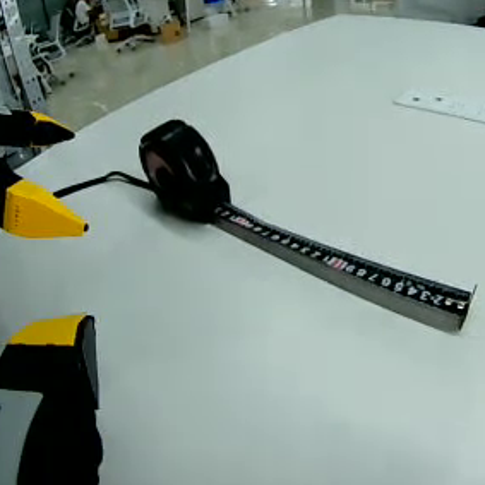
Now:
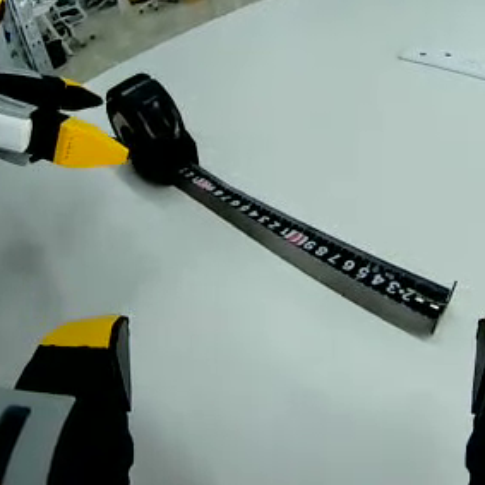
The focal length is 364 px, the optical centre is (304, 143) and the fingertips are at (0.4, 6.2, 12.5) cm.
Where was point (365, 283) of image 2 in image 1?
[403, 295]
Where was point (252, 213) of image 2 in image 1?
[293, 245]
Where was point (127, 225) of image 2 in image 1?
[164, 259]
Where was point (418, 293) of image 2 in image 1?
[446, 298]
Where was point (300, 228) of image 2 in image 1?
[339, 255]
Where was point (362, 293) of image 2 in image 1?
[400, 304]
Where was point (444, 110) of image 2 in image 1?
[441, 149]
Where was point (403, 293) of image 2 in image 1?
[434, 299]
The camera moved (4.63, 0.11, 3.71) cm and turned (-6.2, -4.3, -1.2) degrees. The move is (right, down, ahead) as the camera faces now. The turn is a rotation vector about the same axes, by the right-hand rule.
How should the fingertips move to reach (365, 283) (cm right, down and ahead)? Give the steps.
Same point in image 1: (403, 295)
Lens distortion: too large to triangulate
Estimated depth ≈ 18.7 cm
Right of the camera ≈ 3.4 cm
Down from the camera ≈ 7.7 cm
From the fingertips = (right, down, depth) − fingertips = (3.4, 7.7, 18.7) − (0.4, 6.2, 12.5) = (3.0, 1.5, 6.2) cm
Between the fingers? no
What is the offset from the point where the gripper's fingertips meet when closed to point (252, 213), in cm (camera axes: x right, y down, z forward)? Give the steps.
Same point in image 1: (293, 245)
Lens distortion: small
With the camera's turn undone = (293, 245) rotated by (6.2, 4.3, 1.2) degrees = (319, 204)
Parallax in x = 319 − 252 = 67 px
Pixels from centre = 319 − 304 = 15 px
Depth = (focal length × move right − pixels from centre × move ahead) ÷ parallax = (364 × 4.63 − 15 × 3.71) ÷ 67 = (1685.32 − 55.65) ÷ 67 = 1629.67 ÷ 67 = 24.3 cm
Right of the camera = (x − centre x) × depth ÷ focal length = (252 − 304) × 24.3 ÷ 364 = -3.5 cm
Down from the camera = (y − centre y) × depth ÷ focal length = (213 − 143) × 24.3 ÷ 364 = 4.7 cm
From the fingertips = (right, down, depth) − fingertips = (-3.5, 4.7, 24.3) − (0.4, 6.2, 12.5) = (-3.9, -1.5, 11.8) cm
Between the fingers? no
